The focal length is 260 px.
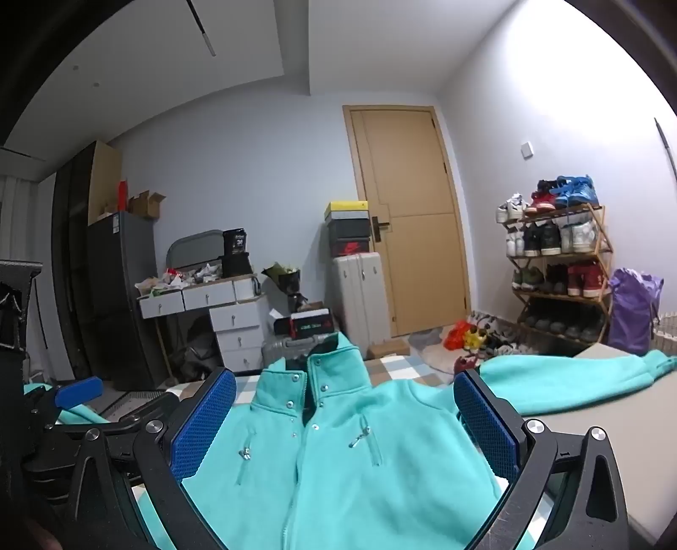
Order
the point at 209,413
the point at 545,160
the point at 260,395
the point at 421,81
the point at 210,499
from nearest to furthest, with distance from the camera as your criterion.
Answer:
1. the point at 209,413
2. the point at 210,499
3. the point at 260,395
4. the point at 545,160
5. the point at 421,81

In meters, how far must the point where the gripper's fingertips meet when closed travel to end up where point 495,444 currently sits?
0.081

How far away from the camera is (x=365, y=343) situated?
5.552ft

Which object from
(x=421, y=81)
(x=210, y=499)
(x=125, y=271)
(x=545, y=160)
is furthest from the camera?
(x=421, y=81)

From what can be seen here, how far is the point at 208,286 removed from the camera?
1.555 m

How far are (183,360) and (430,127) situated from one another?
10.096ft

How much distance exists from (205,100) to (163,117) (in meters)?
0.498

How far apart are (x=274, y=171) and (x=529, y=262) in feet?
6.816

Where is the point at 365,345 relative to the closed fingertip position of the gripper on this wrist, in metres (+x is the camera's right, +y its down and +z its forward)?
(0.125, 0.302, 1.564)

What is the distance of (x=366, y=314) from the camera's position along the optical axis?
5.524ft

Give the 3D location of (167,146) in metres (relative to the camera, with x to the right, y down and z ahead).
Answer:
(-1.737, -1.434, 1.797)

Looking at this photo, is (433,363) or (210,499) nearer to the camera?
(210,499)

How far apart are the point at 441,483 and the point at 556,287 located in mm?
1316

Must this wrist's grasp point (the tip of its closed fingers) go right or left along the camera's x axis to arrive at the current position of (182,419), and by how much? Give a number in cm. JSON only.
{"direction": "left", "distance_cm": 6.7}

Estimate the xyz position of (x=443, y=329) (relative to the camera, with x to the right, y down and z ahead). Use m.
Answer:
(0.885, 0.326, 2.247)

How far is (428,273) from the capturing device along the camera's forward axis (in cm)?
229.6

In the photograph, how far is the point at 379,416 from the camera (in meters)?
0.435

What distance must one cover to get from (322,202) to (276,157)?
59.3 centimetres

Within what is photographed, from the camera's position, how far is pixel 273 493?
27.3cm

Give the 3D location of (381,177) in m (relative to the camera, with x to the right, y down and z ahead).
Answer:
(0.310, -1.036, 2.152)

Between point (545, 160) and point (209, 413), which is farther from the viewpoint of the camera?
point (545, 160)

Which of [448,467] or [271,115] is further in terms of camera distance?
[271,115]

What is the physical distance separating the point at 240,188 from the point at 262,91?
1077 millimetres

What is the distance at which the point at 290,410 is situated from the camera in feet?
1.581

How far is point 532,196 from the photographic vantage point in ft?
3.778

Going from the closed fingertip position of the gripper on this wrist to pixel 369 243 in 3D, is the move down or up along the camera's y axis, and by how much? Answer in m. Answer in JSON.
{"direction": "up", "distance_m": 0.390}

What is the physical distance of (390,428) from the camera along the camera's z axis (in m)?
0.390
